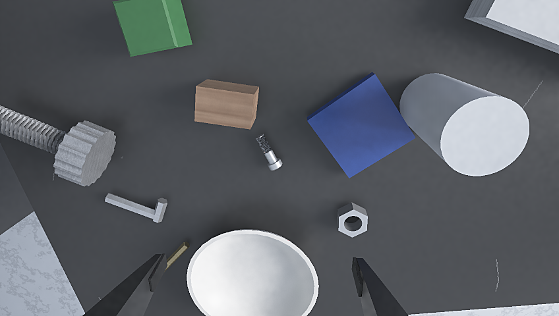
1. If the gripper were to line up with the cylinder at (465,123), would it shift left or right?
right
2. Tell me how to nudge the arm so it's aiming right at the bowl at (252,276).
left 16 mm / down 91 mm
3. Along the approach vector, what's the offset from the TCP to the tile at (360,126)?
90 mm
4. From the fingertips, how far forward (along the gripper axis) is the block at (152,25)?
74 mm
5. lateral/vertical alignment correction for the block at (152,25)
left 60 mm / up 88 mm
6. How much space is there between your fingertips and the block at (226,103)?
93 mm
